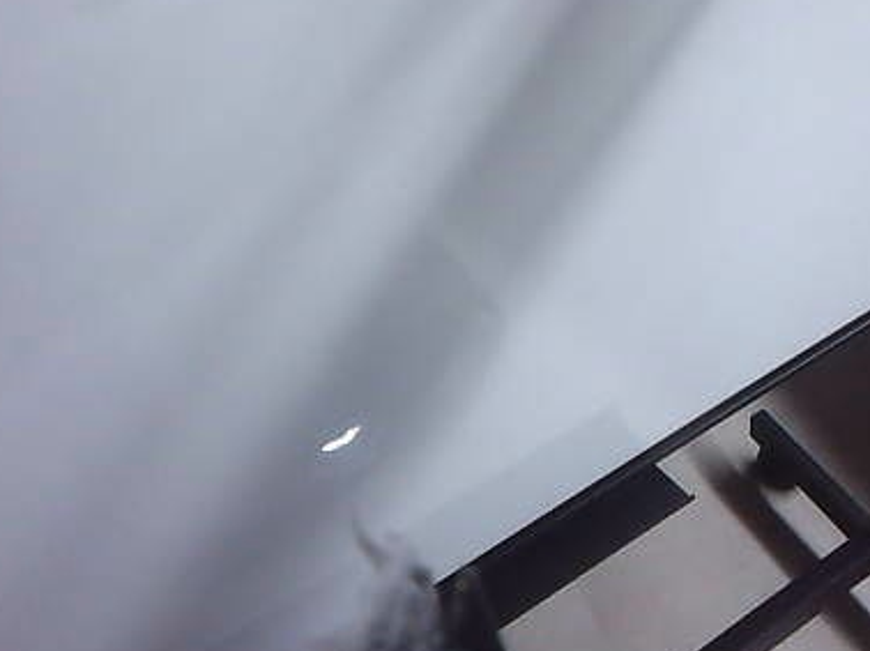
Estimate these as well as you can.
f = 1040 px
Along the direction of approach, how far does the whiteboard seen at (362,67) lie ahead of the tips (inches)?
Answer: 9.7 inches
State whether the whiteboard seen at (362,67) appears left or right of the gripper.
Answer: Left
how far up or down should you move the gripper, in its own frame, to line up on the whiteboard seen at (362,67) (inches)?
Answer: Down 1.9 inches
